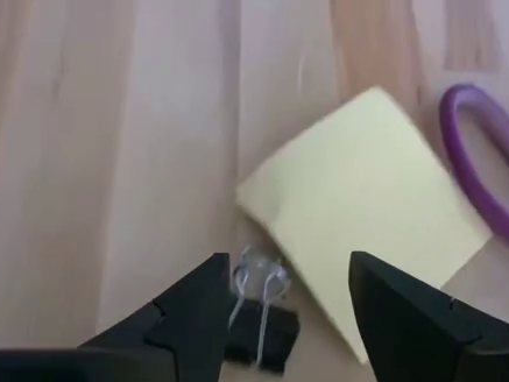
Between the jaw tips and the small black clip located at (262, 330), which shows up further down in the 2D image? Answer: the small black clip located at (262, 330)
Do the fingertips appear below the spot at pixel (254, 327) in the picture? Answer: no
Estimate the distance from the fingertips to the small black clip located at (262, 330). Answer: ~30 millimeters
